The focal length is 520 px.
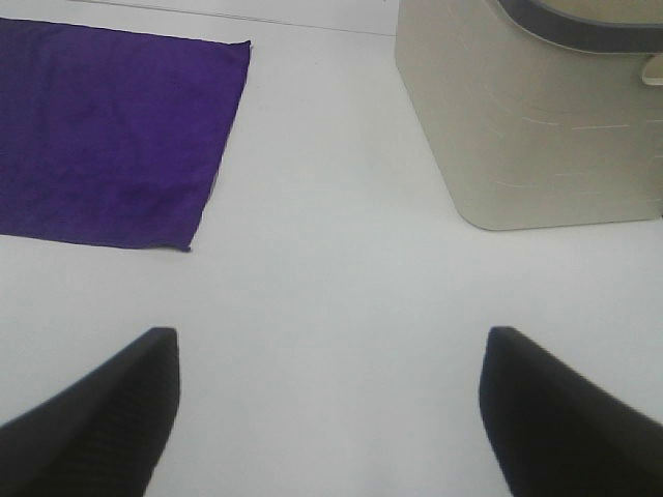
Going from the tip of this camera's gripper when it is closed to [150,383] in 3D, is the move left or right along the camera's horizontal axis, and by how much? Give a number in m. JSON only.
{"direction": "left", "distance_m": 0.035}

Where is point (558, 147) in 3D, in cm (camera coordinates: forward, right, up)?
(40.0, 17.4, 6.4)

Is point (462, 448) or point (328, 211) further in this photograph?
point (328, 211)

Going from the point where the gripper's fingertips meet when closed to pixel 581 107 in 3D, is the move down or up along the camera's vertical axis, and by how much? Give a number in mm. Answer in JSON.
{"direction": "up", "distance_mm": 118}

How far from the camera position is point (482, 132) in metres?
0.414

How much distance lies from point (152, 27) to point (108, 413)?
689mm

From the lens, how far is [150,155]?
51.5cm

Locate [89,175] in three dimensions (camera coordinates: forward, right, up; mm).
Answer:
(493, -229, 52)

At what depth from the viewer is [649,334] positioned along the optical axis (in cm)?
42.1

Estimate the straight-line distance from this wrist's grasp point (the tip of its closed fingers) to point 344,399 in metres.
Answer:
0.270

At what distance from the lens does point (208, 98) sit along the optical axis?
1.905ft

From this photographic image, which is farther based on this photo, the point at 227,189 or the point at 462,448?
the point at 227,189

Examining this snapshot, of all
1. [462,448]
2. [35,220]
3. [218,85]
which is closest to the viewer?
[462,448]

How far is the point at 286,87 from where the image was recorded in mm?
616

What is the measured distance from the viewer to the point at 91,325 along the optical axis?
0.404 metres

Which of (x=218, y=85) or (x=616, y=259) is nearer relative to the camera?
(x=616, y=259)

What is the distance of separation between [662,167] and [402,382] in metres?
0.284

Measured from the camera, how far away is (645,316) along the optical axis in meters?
0.433

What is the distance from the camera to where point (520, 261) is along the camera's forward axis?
0.464 m

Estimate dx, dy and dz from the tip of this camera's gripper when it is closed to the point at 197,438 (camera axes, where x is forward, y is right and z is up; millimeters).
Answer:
(232, -91, -109)

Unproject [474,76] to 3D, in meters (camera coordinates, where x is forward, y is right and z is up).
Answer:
(0.410, 0.113, 0.122)

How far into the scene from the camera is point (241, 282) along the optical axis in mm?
438

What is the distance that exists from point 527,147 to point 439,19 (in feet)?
0.507

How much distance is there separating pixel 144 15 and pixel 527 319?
1.993 feet

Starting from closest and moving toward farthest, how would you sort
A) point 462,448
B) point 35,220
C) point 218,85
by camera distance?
point 462,448 → point 35,220 → point 218,85

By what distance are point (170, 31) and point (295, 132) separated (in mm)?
249

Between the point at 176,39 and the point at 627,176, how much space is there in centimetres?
50.9
